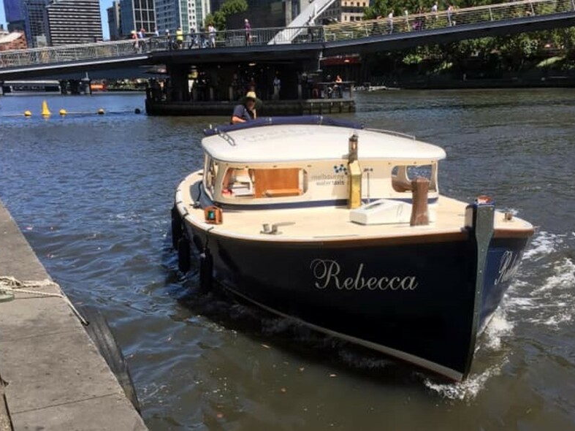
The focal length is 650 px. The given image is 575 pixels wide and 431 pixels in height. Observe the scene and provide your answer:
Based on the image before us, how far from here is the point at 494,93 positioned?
69.2 m

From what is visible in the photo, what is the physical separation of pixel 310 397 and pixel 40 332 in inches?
116

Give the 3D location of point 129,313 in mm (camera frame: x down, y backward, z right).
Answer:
(1468, -9743, -2376)

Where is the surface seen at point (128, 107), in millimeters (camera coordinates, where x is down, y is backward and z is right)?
(-13037, -77757, -19140)

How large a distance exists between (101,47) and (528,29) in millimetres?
34637

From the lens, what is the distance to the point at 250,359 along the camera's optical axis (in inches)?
316

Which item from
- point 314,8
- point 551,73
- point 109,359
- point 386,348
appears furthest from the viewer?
point 551,73

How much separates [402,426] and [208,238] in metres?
3.83

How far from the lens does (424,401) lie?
6975mm

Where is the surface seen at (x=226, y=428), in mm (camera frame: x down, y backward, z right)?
(2166, -6592, -624)

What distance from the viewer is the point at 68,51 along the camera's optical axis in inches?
2043

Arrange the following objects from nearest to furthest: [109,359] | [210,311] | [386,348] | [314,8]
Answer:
[109,359], [386,348], [210,311], [314,8]

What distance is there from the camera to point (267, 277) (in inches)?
324

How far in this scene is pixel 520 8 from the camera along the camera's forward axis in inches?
2277

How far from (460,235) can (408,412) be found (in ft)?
6.32

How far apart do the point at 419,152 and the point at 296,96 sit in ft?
149

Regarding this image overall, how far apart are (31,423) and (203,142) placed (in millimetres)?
7502

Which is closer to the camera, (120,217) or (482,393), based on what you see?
(482,393)

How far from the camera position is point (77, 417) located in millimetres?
4334

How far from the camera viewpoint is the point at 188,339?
28.6 feet

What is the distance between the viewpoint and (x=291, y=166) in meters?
9.05

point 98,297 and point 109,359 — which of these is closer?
point 109,359

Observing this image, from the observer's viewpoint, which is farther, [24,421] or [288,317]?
[288,317]
